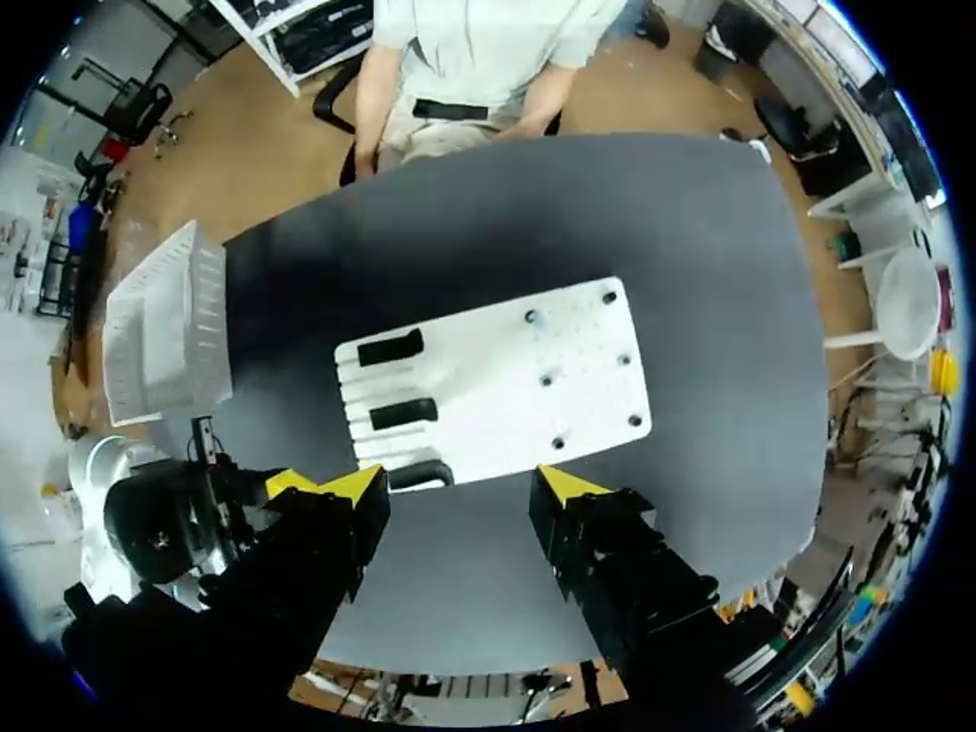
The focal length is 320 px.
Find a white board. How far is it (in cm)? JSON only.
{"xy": [546, 389], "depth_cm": 29.4}
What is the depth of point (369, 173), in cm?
57.7
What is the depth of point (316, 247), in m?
0.333
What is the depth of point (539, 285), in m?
0.307
